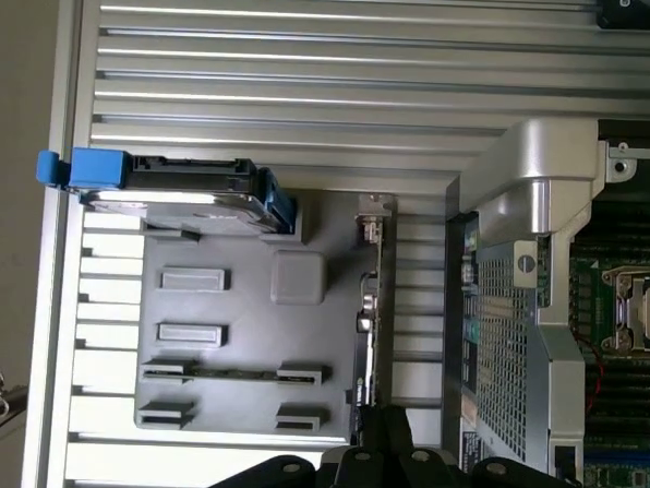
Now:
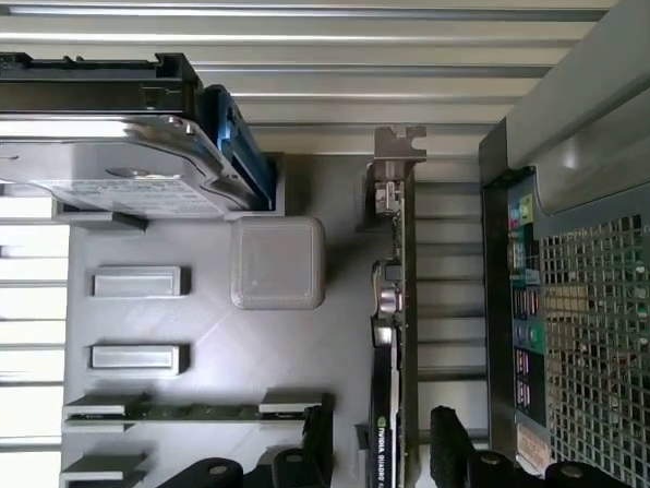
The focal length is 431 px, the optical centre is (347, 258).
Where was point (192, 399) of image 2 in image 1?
[228, 365]
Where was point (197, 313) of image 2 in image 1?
[234, 304]
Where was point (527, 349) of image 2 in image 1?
[469, 341]
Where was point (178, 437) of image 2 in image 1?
[217, 392]
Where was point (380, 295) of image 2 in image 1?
[363, 297]
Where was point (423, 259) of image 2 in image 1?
[402, 271]
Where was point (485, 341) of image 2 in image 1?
[443, 334]
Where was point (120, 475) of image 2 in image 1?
[179, 414]
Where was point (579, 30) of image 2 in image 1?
[530, 101]
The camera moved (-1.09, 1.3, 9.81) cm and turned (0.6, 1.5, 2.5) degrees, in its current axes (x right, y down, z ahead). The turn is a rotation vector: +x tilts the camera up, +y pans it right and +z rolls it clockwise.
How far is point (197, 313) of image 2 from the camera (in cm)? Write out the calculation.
Match in image 1: (234, 304)
Lens distortion: small
Corrected for the turn = (234, 304) rotated by (-0.6, -1.5, -2.5) degrees = (224, 314)
Disparity in x = 224 - 197 = 27 px
Pixels from centre = 224 - 347 = -123 px
Depth = (focal length * move right - pixels from centre * move ahead) / disparity = (431 * (-1.09) - (-123) * 9.81) / 27 = (-469.79 - (-1206.63)) / 27 = 736.84 / 27 = 27.3 cm
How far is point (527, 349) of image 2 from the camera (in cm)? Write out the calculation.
Match in image 1: (469, 341)
Lens distortion: small
Corrected for the turn = (469, 341) rotated by (-0.6, -1.5, -2.5) degrees = (461, 340)
Disparity in x = 461 - 527 = -66 px
Pixels from centre = 461 - 347 = 114 px
Depth = (focal length * move right - pixels from centre * move ahead) / disparity = (431 * (-1.09) - 114 * 9.81) / (-66) = (-469.79 - 1118.34) / (-66) = -1588.13 / (-66) = 24.1 cm
